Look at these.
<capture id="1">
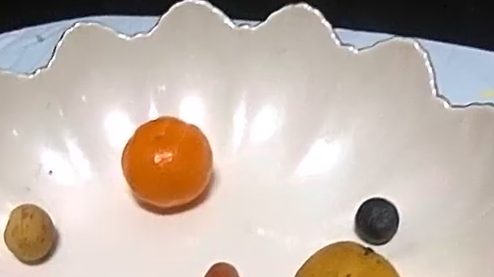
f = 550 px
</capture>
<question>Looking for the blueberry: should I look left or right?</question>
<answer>right</answer>
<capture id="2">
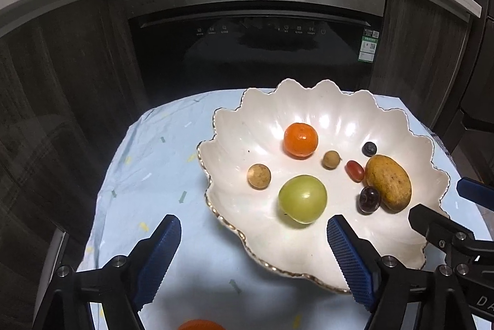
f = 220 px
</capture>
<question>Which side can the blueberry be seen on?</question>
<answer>right</answer>
